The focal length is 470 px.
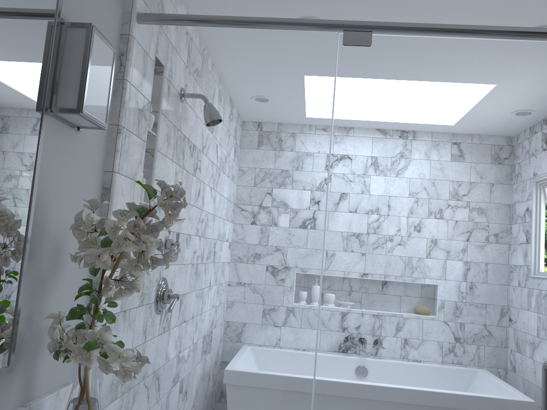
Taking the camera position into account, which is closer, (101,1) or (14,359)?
(14,359)

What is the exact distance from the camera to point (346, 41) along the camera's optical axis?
162 centimetres

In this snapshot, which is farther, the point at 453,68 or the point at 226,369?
the point at 453,68

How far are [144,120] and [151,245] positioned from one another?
447 centimetres

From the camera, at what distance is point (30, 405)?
1231 mm

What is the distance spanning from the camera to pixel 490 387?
4640 mm

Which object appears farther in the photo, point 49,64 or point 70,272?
point 70,272

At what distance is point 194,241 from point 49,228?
13.1 ft

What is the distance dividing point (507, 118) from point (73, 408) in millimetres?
6198

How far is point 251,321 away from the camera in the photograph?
565 cm

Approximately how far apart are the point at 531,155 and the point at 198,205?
4153 millimetres

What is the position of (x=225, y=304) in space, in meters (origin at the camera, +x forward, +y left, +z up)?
(5.80, 0.59, -1.22)

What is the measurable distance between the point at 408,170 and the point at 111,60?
5.41 metres

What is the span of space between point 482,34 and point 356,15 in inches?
29.2

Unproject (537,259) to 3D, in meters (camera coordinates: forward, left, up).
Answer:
(5.23, -2.92, -0.60)

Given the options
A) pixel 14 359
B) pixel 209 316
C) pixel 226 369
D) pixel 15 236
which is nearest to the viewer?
pixel 15 236

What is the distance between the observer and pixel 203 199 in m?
5.63

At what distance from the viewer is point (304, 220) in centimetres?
620

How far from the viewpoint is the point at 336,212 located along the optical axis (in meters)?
6.17

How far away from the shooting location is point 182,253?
5.05 metres

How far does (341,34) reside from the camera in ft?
19.2

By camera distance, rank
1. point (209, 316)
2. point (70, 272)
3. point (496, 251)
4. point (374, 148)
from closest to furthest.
point (70, 272), point (209, 316), point (496, 251), point (374, 148)

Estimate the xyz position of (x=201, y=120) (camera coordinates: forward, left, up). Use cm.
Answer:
(594, 90, 106)
